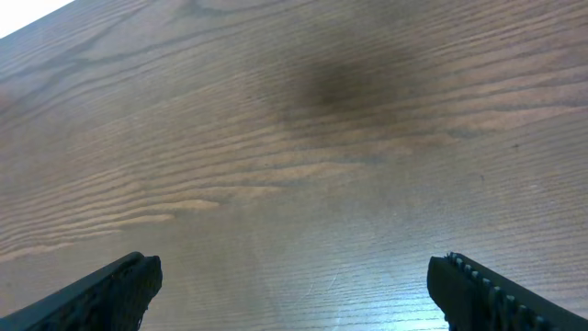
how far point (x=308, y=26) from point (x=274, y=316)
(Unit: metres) 0.304 m
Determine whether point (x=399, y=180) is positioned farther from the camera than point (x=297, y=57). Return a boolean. False
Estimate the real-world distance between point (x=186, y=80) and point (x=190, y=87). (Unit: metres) 0.012 m
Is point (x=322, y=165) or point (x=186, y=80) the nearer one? Point (x=322, y=165)
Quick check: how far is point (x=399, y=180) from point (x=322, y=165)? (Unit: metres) 0.074 m
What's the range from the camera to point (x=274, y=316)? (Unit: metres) 0.293 m
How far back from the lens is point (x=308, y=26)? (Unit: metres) 0.323 m
